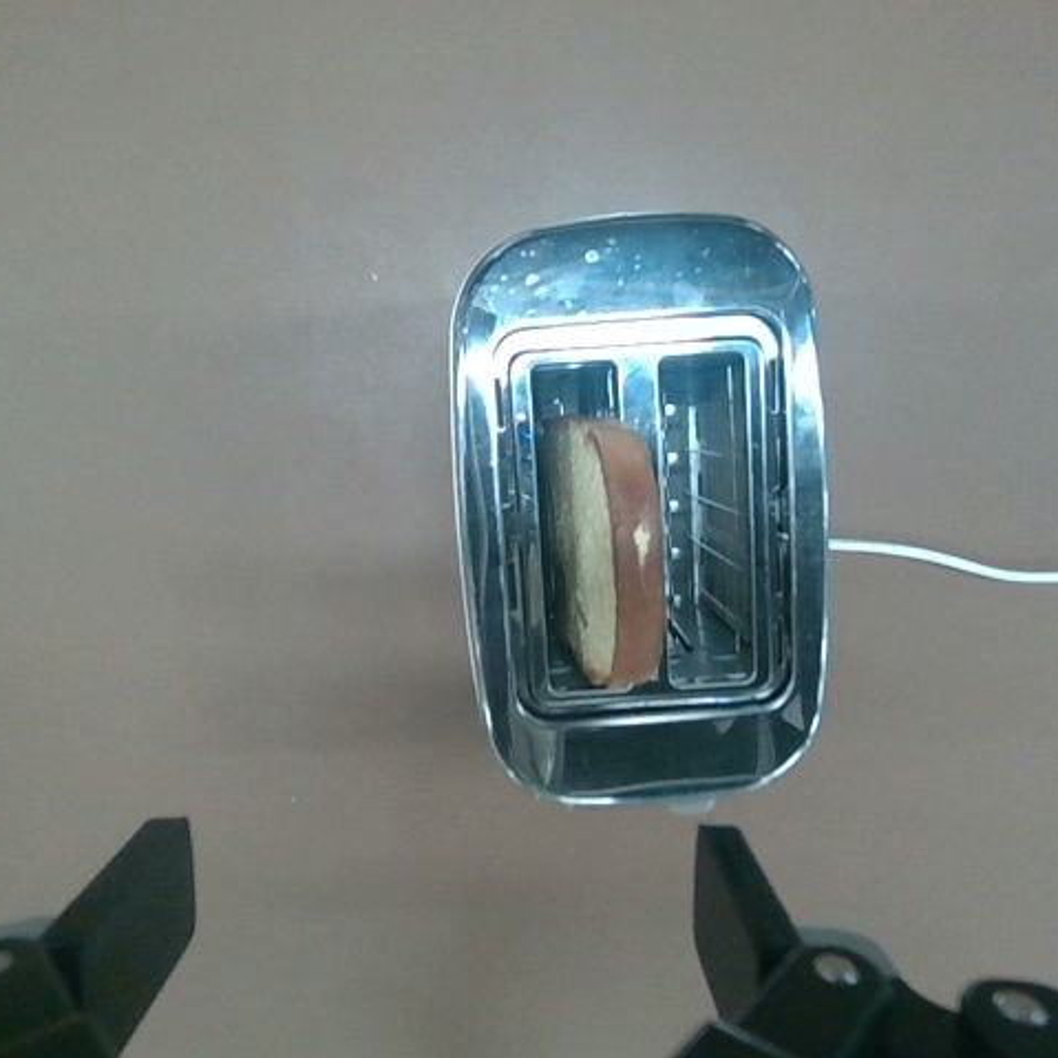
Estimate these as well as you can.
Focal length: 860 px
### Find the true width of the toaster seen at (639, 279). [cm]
Around 15.3 centimeters.

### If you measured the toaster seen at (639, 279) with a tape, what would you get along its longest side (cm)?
Around 24.4 centimeters.

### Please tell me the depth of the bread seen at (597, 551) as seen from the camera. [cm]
Around 32.6 centimeters.

